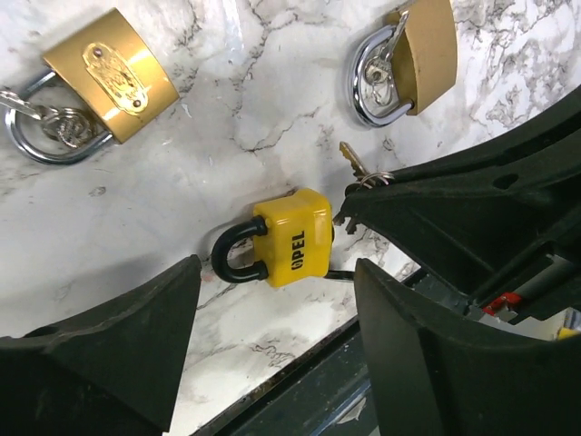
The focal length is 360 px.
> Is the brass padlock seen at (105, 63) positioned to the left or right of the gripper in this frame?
Left
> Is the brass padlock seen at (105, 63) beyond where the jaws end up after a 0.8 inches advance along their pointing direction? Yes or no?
Yes
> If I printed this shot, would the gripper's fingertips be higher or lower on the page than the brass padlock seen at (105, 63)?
Lower
